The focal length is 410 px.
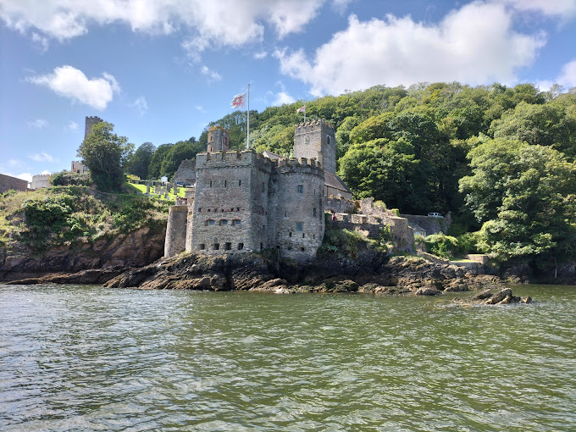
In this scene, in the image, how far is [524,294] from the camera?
31047 mm

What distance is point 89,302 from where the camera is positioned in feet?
77.2

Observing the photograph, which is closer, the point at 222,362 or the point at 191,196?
the point at 222,362

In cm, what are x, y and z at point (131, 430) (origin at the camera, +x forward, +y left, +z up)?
(736, 281, -386)

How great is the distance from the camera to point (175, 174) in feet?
258

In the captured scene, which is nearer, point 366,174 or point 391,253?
point 391,253

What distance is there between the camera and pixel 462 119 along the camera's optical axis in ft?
232

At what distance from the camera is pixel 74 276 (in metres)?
37.6

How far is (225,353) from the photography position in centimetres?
1247

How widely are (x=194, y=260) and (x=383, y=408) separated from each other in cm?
2992

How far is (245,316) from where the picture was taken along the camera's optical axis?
1928cm

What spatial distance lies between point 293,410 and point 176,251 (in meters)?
34.1

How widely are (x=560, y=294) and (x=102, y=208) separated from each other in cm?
4520

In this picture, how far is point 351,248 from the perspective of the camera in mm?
38281

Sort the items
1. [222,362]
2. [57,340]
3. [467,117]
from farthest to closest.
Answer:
[467,117], [57,340], [222,362]

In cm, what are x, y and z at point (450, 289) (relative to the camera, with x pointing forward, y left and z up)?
(3328, -1317, -595)

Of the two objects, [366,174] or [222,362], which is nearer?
[222,362]

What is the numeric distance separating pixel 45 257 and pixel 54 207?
561 centimetres

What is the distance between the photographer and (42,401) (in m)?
8.60

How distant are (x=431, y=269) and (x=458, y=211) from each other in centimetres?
2389

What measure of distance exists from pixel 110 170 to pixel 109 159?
1.43m

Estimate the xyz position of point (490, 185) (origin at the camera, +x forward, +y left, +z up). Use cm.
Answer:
(4766, -2359, 359)

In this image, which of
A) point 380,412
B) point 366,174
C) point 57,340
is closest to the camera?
point 380,412
